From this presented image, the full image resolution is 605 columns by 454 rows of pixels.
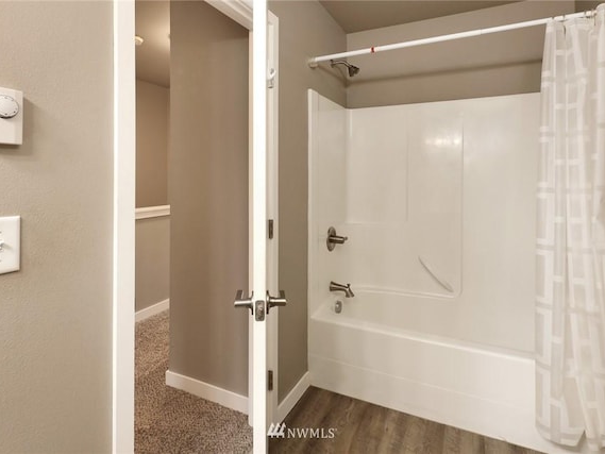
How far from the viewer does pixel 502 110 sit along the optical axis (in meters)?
2.16

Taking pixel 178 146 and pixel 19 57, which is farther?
pixel 178 146

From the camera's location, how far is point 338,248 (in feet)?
8.23

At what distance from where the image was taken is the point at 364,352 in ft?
6.51

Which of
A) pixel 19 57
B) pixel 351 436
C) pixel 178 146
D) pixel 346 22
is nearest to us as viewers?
pixel 19 57

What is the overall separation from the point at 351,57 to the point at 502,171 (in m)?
1.37

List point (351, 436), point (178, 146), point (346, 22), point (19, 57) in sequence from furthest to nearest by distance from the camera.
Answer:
point (346, 22)
point (178, 146)
point (351, 436)
point (19, 57)

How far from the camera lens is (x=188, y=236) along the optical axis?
6.68ft

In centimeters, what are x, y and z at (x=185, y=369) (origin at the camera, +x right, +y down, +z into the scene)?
(-72, 87, 211)

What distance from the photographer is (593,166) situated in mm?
1457

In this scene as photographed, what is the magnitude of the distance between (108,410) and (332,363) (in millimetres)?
1381

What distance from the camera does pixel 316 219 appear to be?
85.7 inches

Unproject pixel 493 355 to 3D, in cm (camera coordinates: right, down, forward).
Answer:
(94, 63, 170)

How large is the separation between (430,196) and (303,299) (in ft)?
3.77

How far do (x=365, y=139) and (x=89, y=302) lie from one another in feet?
7.04

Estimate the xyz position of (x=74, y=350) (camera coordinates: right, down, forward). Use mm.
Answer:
(-564, 306, 851)

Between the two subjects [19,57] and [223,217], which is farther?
[223,217]

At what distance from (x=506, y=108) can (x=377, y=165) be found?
867mm

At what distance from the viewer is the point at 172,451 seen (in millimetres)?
1634

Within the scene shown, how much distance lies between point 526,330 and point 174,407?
2134 mm

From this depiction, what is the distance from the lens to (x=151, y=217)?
11.0 feet

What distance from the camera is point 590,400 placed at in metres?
1.44
